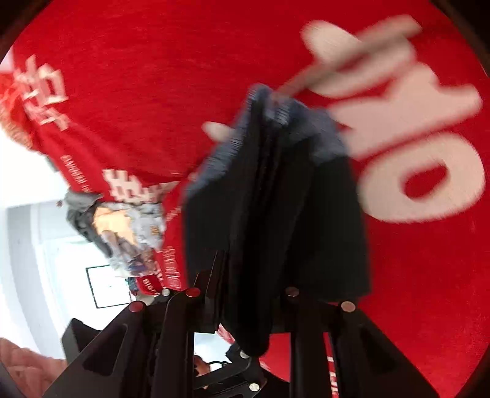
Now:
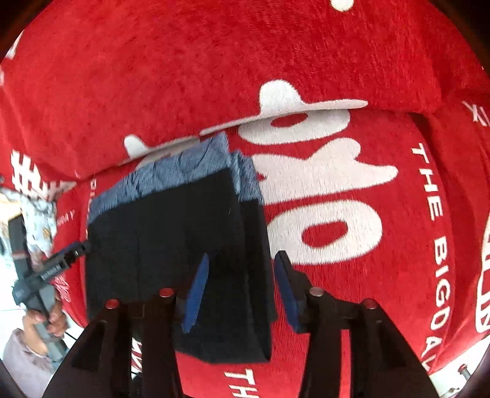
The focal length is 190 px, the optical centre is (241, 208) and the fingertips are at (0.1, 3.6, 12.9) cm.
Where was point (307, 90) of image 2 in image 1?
[351, 25]
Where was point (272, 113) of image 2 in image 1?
[333, 59]
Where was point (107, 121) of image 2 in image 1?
[184, 116]
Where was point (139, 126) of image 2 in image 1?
[214, 111]
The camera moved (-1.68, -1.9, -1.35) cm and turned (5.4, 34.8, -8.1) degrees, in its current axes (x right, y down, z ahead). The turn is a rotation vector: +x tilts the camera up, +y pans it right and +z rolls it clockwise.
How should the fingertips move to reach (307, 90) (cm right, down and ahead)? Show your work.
Match in image 1: (351, 25)
Lens distortion: too large to triangulate
Estimated depth ~ 14.9 cm
Right of the camera ~ 6.3 cm
Down from the camera ~ -11.4 cm
From the fingertips = (right, down, depth) - fingertips = (6.3, -11.4, 14.9) - (0.1, 3.6, 12.9) = (6.2, -15.0, 2.0) cm
If I closed now, would that point be between the fingertips? no
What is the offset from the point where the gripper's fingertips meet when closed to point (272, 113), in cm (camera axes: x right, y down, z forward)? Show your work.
Match in image 1: (333, 59)
Lens distortion: too large to triangulate
Estimated depth ~ 18.0 cm
Right of the camera ~ 3.3 cm
Down from the camera ~ -10.0 cm
From the fingertips = (right, down, depth) - fingertips = (3.3, -10.0, 18.0) - (0.1, 3.6, 12.9) = (3.2, -13.6, 5.1) cm
If I closed now, would that point be between the fingertips? no
